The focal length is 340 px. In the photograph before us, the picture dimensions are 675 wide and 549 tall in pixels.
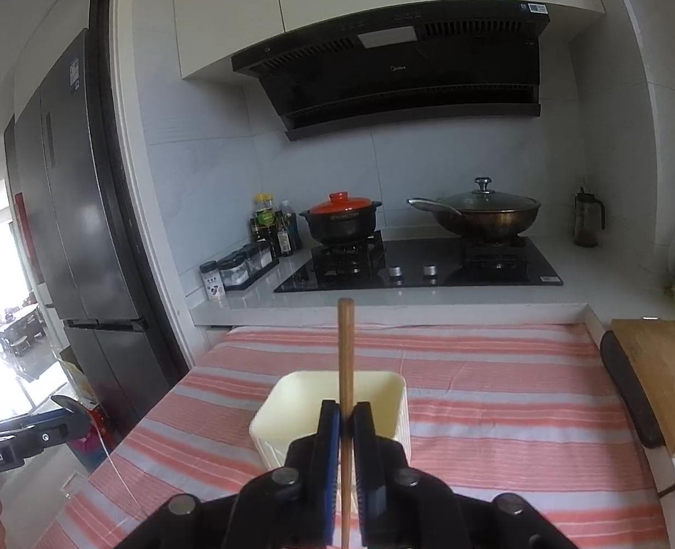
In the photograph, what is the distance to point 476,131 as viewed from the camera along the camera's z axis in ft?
3.39

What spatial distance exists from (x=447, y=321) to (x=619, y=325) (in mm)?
366

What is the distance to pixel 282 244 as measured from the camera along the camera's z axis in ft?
4.19

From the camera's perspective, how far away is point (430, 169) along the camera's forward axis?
1135 millimetres

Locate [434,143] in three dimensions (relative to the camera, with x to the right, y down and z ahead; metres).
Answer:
(0.338, -0.476, 1.099)

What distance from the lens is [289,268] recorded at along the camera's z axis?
111.9 centimetres

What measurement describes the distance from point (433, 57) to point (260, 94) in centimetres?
71.4

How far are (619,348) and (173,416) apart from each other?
32.17 inches

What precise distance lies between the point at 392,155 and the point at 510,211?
55.2cm

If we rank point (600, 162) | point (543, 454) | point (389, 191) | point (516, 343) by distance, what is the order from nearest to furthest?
point (543, 454)
point (516, 343)
point (600, 162)
point (389, 191)

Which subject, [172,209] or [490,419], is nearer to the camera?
[490,419]

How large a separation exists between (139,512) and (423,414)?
1.528 feet

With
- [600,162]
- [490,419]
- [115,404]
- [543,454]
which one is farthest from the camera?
[115,404]

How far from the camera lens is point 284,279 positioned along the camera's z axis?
1.02m

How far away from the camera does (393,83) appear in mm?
932

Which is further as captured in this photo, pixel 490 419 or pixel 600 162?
pixel 600 162

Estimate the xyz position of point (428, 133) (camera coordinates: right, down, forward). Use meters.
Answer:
(0.318, -0.509, 1.094)

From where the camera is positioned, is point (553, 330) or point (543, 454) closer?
point (543, 454)

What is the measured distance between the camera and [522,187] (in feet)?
3.41

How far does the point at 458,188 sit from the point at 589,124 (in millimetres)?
561

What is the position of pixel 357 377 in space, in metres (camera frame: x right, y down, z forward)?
(0.025, 0.127, 0.399)

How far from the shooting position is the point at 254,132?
1283 mm

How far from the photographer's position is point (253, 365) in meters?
0.68
